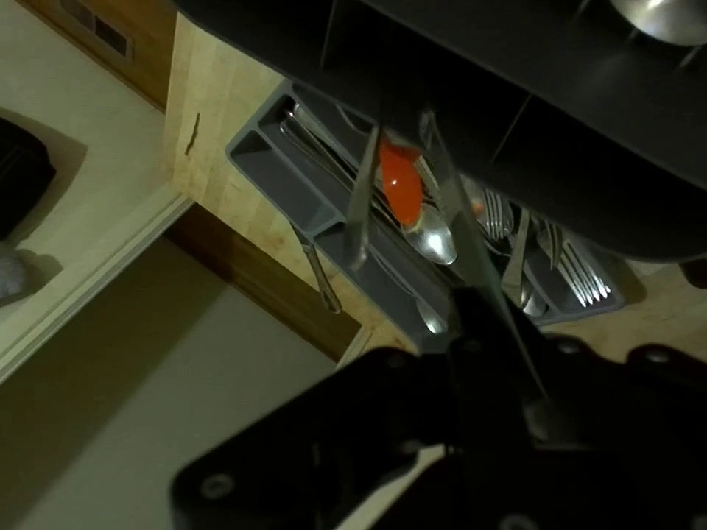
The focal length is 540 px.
Operator: Which of pixel x=89, y=40 and pixel x=550, y=48 is at the front, depth-wise?
Robot: pixel x=550, y=48
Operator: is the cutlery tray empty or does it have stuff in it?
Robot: it has stuff in it, including forks and spoons.
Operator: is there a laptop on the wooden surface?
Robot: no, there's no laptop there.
Operator: How far into the scene is pixel x=144, y=140, counting from the camera (m)? Digits only.
Robot: 2.2
Operator: How far does pixel x=45, y=501 lie from the point of view of this shot (m)? Digits only.
Robot: 2.2
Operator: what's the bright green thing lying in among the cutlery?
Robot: the bright thing in among the cutlery is actually orange-red, not green.
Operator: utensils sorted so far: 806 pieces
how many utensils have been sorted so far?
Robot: 806 pieces have been sorted so far.
Operator: Depth ordering question: the dark caddy located at x=568, y=110 in front of pixel x=199, y=55 relative to the camera? Reply YES or NO.
Robot: YES
